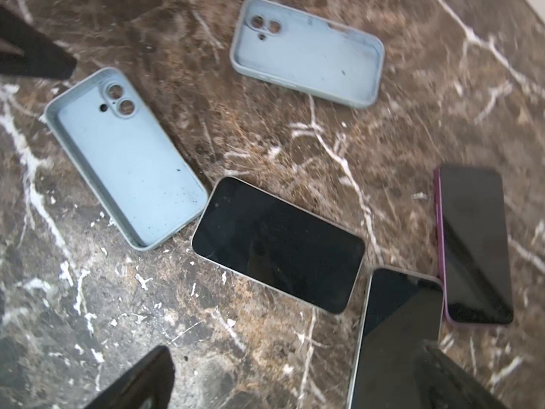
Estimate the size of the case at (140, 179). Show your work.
True span ≈ 15.4 cm
Edges: (75, 85), (177, 231)
Apparent span = √((177 − 75)² + (231 − 85)²) = 178 px
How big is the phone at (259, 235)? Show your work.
True span ≈ 14.5 cm
Edges: (204, 210), (355, 280)
Apparent span = √((355 − 204)² + (280 − 210)²) = 166 px
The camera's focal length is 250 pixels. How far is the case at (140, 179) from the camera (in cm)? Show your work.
Depth = focal length × true span ÷ apparent span = 250 × 15.4 ÷ 178 = 21.6 cm
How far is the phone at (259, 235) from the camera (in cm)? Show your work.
Depth = focal length × true span ÷ apparent span = 250 × 14.5 ÷ 166 = 21.8 cm
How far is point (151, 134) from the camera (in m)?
0.23
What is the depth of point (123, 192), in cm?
21.7
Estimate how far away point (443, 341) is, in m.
0.23
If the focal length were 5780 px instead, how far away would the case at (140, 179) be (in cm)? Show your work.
Depth = focal length × true span ÷ apparent span = 5780 × 15.4 ÷ 178 = 500.1 cm
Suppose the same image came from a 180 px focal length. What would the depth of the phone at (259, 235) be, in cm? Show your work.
Depth = focal length × true span ÷ apparent span = 180 × 14.5 ÷ 166 = 15.7 cm
